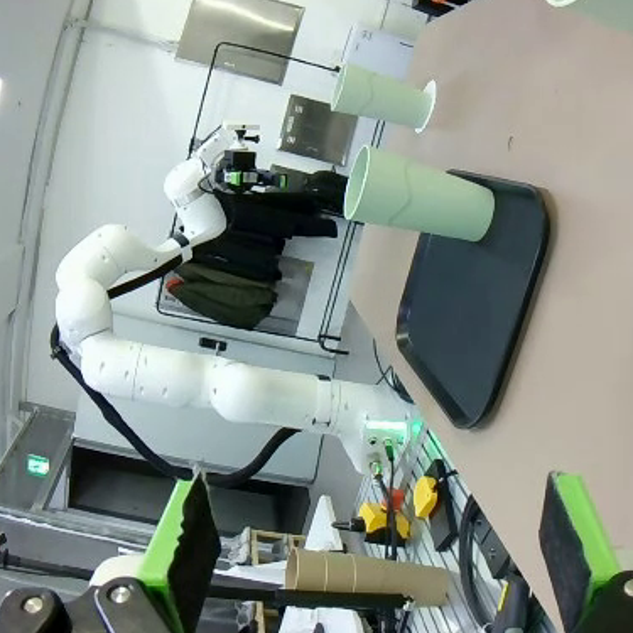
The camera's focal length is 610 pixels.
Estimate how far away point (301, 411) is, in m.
1.11
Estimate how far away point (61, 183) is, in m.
4.09
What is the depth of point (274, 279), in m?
4.41
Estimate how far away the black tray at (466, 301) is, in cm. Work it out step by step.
Physical span ≈ 26.4 cm
Edges: (434, 397), (504, 182)
Span in pixels = √((504 - 434)² + (397 - 182)²) = 226 px
Depth = focal length × physical span / span in pixels = 610 × 26.4 / 226 = 71.3 cm
